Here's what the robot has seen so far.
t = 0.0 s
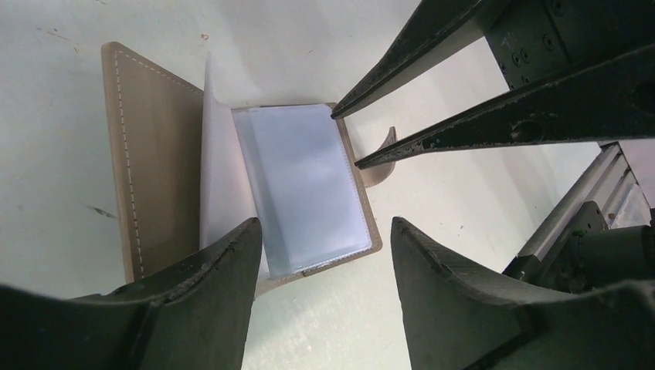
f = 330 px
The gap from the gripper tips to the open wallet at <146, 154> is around 7.6 centimeters.
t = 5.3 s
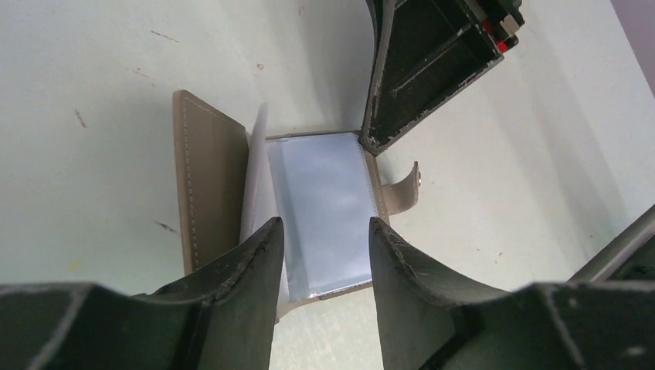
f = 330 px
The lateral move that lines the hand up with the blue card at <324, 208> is 0.1 centimeters to the left.
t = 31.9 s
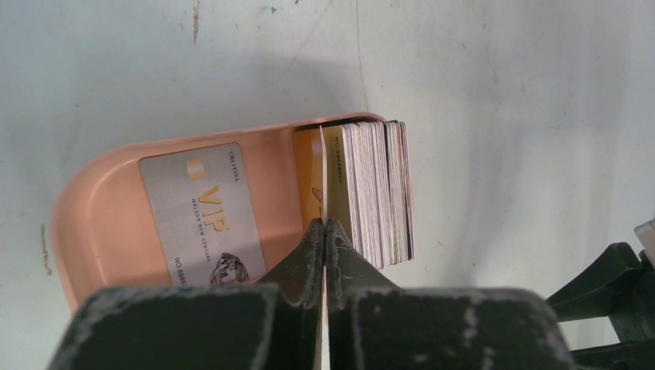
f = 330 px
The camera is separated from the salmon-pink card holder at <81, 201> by 16.3 centimeters.
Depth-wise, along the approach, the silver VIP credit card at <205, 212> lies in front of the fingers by 3.1 centimeters.
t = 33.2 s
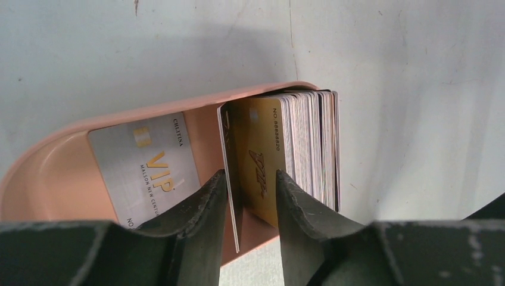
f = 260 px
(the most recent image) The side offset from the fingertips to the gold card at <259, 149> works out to 0.6 centimeters to the right.
